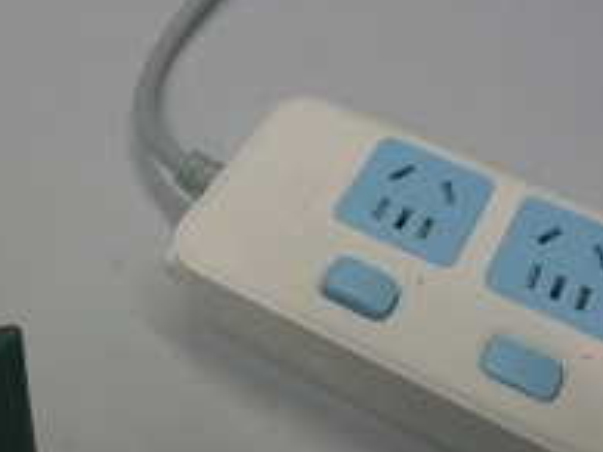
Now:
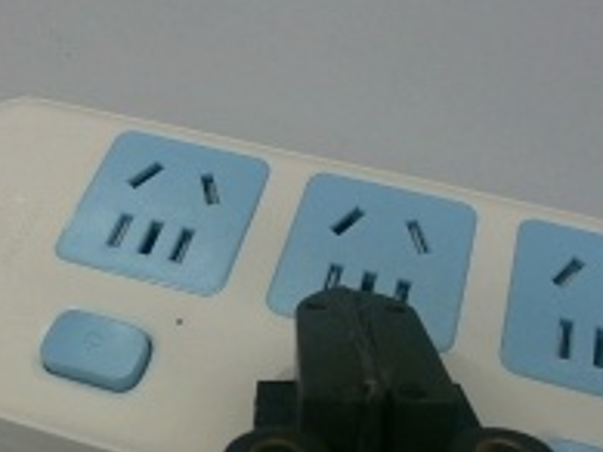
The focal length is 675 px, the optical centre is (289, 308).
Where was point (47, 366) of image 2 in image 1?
[325, 291]
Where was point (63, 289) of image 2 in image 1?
[339, 241]
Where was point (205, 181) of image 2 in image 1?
[445, 185]
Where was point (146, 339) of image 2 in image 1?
[397, 287]
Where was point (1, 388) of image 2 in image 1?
[292, 300]
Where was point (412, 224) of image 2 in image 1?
[598, 248]
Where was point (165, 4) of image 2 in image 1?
[402, 35]
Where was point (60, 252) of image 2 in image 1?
[337, 215]
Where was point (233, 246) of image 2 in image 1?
[463, 236]
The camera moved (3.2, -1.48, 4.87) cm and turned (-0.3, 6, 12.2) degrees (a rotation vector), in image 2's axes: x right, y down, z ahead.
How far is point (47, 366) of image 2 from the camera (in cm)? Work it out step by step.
In image 1: (325, 291)
Lens distortion: small
Corrected for the turn = (325, 291) rotated by (0.3, -6, -12.2) degrees = (250, 288)
Shift in x = 250 - 47 = 203 px
Pixels from centre = 250 - 289 = -39 px
Depth = (focal length × move right - pixels from centre × move ahead) / shift = (675 × 3.2 - (-39) × 4.87) / 203 = (2160 - (-189.93)) / 203 = 2349.93 / 203 = 11.6 cm
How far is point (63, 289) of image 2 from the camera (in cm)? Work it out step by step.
In image 1: (339, 241)
Lens distortion: small
Corrected for the turn = (339, 241) rotated by (0.3, -6, -12.2) degrees = (253, 236)
Shift in x = 253 - 63 = 190 px
Pixels from centre = 253 - 289 = -36 px
Depth = (focal length × move right - pixels from centre × move ahead) / shift = (675 × 3.2 - (-36) × 4.87) / 190 = (2160 - (-175.32)) / 190 = 2335.32 / 190 = 12.3 cm
